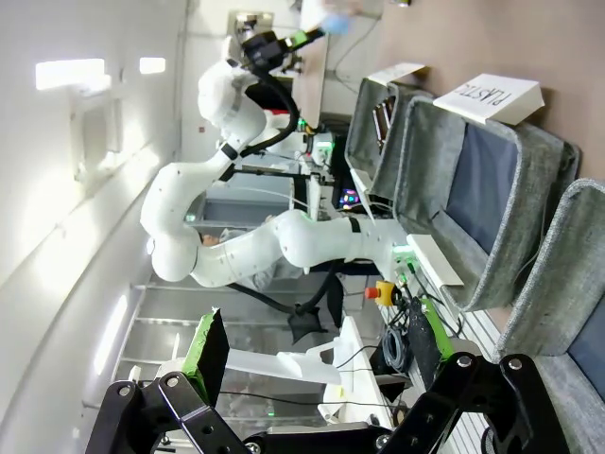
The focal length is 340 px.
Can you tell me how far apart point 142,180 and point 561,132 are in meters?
3.924

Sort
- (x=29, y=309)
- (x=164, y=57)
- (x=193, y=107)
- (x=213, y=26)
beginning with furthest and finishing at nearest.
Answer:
(x=193, y=107) → (x=213, y=26) → (x=164, y=57) → (x=29, y=309)

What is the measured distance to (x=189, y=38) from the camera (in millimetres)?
4372

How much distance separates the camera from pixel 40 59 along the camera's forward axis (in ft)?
5.120

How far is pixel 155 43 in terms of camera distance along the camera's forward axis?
352.1cm

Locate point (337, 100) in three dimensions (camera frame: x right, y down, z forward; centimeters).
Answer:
(21.2, -78.2, 193.1)

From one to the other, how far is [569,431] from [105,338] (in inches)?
130.28

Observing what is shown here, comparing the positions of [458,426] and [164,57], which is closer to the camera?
[458,426]

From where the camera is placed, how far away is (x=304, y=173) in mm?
2268

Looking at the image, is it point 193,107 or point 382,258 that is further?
point 193,107

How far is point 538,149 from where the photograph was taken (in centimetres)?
27.8

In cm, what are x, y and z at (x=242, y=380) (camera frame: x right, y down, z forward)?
(-53.2, 131.8, 286.9)

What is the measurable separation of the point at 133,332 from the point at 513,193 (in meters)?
3.583

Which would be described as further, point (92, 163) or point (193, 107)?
point (193, 107)

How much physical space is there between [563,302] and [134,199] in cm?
376.4

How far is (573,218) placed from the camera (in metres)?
0.230

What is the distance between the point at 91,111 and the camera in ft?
7.731

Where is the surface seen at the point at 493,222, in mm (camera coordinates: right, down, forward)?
(274, -15, 441)

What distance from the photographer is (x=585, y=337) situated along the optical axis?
0.264 m

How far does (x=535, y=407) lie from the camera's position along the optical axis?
0.234ft

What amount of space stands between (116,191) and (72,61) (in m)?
1.351

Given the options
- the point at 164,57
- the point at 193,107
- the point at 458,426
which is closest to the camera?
the point at 458,426

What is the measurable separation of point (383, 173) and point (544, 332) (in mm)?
414
